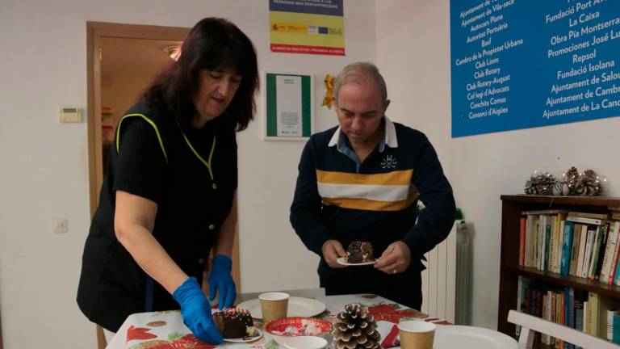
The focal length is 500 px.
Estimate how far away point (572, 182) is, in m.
1.868
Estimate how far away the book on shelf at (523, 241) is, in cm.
209.6
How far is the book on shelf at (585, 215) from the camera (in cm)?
179.0
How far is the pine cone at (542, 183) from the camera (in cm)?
198.1
